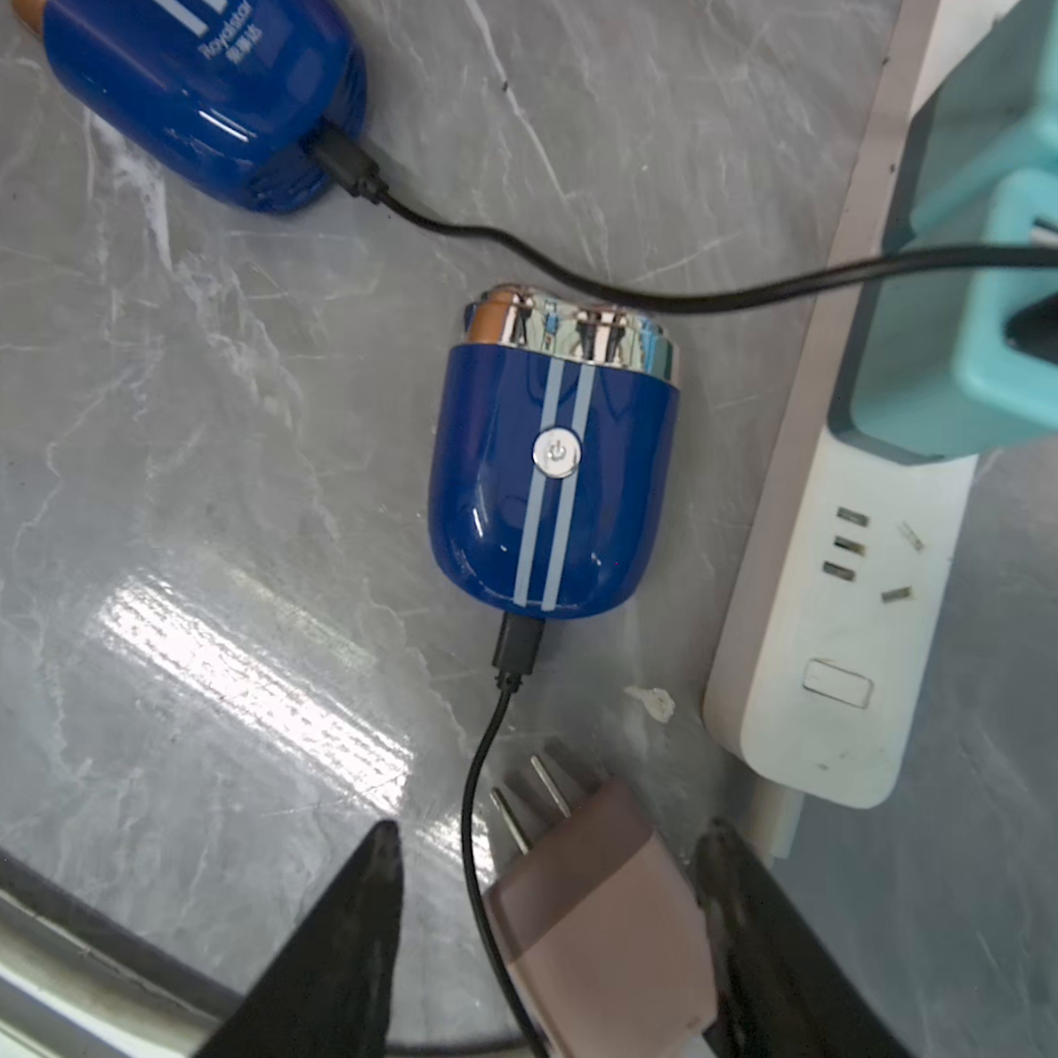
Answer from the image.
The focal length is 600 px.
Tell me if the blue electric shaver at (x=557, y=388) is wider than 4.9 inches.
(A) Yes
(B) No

B

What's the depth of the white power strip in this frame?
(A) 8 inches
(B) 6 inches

B

